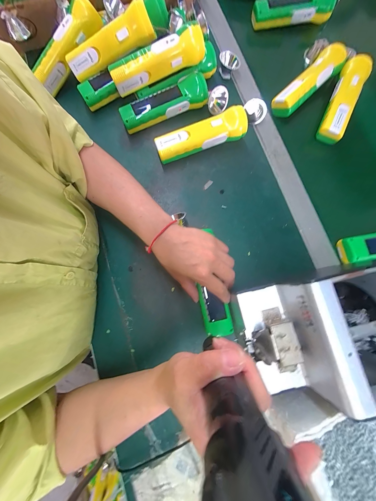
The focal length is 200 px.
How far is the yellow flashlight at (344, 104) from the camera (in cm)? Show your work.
Endpoints: (364, 53), (324, 143)
Real size ≈ 18.6 cm
Apparent size = √((364 − 324)² + (143 − 53)²) = 98 px
Distance = focal length × real size ÷ apparent size = 200 × 18.6 ÷ 98 = 38.0 cm
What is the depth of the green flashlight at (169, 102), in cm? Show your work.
Endpoints: (124, 125), (207, 85)
Real size ≈ 17.3 cm
Apparent size = √((207 − 124)² + (125 − 85)²) = 92 px
Distance = focal length × real size ÷ apparent size = 200 × 17.3 ÷ 92 = 37.6 cm
